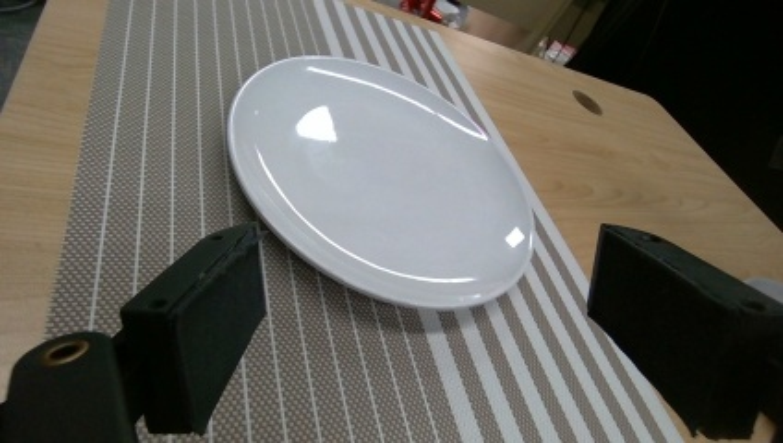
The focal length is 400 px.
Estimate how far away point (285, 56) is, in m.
0.30
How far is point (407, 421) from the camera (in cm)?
17.2
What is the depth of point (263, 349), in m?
0.17
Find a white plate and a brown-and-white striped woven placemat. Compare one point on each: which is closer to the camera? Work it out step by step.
White plate: at (381, 183), depth ≈ 25.7 cm
Brown-and-white striped woven placemat: at (362, 370), depth ≈ 17.8 cm
Comparison: 17.8 < 25.7
Closer to the camera: brown-and-white striped woven placemat
